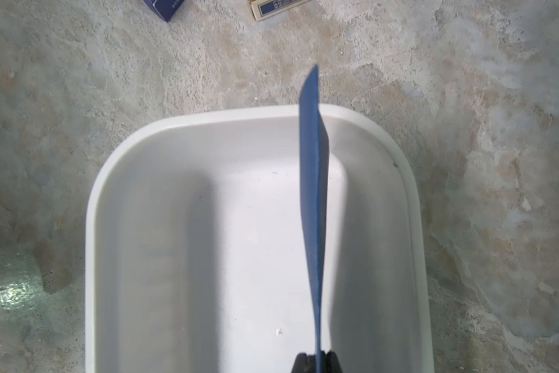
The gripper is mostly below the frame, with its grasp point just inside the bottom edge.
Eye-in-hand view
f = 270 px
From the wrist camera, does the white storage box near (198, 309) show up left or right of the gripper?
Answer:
left
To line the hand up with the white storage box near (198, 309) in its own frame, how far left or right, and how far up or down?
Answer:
left 8.2 cm, down 5.6 cm
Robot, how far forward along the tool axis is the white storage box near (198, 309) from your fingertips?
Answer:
roughly 8.0 cm
